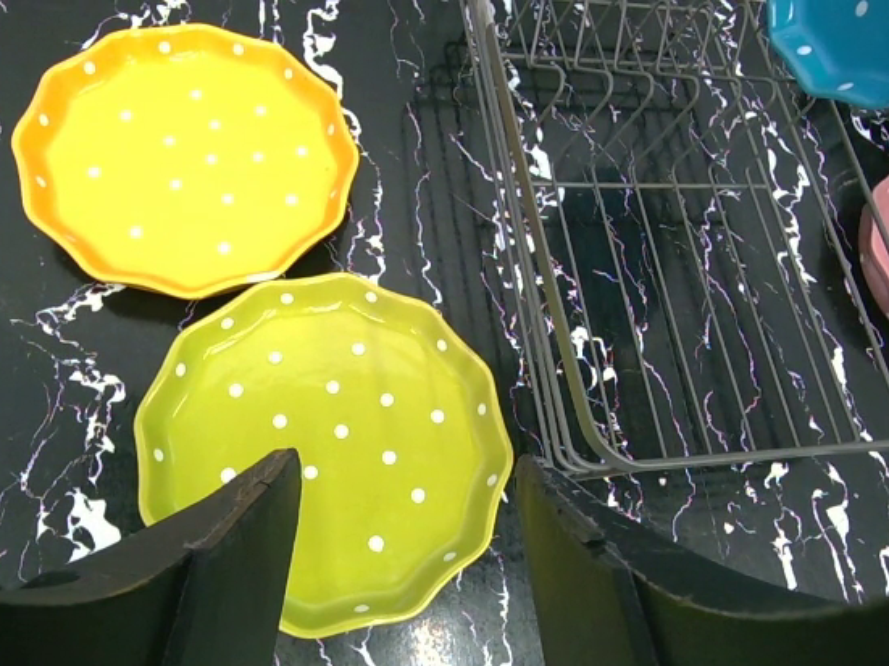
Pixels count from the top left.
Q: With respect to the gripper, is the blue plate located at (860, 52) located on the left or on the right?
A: right
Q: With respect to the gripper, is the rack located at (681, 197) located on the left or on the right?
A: right
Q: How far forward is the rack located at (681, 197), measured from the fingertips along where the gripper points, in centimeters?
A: ~32.7 cm
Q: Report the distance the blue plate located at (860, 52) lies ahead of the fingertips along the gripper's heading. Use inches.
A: ~11.7 in
